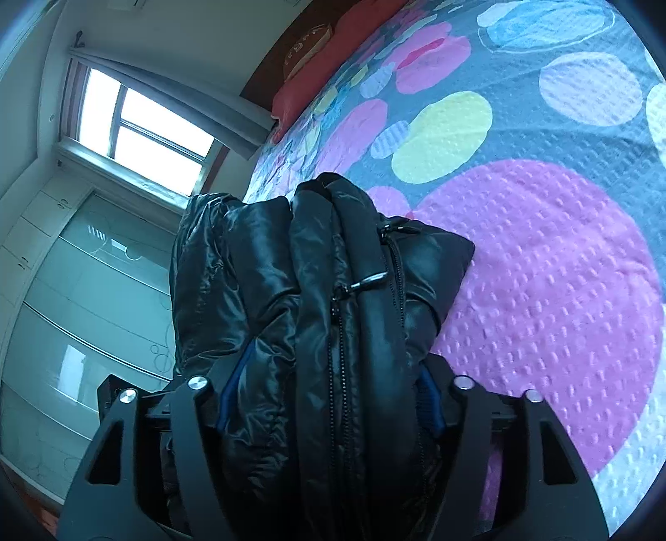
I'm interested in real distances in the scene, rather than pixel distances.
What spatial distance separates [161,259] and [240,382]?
257.5 centimetres

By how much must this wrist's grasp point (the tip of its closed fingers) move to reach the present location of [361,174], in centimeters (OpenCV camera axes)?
(2.6, -13.1, 11.2)

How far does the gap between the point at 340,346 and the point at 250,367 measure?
3.4cm

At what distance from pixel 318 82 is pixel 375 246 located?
1.152 metres

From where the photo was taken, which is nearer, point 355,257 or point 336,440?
point 336,440

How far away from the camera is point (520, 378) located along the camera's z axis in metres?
0.070

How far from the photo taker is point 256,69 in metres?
1.203

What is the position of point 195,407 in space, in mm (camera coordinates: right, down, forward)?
(-41, 41, 59)

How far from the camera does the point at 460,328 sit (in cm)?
10.2

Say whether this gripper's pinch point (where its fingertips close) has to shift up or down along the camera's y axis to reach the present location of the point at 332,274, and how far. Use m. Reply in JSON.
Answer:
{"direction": "up", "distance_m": 0.035}

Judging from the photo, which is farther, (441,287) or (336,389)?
(441,287)

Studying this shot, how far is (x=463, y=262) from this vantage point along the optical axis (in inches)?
4.26

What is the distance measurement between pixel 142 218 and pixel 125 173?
0.532 metres

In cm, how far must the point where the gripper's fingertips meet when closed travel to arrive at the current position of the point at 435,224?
8.6

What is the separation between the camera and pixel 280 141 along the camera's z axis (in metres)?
1.089

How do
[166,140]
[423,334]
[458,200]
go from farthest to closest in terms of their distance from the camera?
[166,140] > [458,200] > [423,334]

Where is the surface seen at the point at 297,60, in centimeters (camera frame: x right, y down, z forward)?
(-17.0, -100.4, 91.2)

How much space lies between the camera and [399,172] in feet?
0.616

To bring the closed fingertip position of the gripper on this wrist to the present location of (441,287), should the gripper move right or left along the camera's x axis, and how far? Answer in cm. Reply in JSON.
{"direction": "right", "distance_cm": 4.5}

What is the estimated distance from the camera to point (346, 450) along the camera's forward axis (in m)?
0.064

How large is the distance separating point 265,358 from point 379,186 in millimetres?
169

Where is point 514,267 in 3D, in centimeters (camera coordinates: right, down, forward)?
(7.8, -0.1, 9.0)

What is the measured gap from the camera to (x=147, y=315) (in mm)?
1741

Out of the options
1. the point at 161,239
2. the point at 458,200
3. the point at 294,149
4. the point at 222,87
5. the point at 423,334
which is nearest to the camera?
the point at 423,334

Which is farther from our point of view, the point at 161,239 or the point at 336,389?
the point at 161,239

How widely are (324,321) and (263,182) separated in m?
0.824

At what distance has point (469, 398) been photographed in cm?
6.2
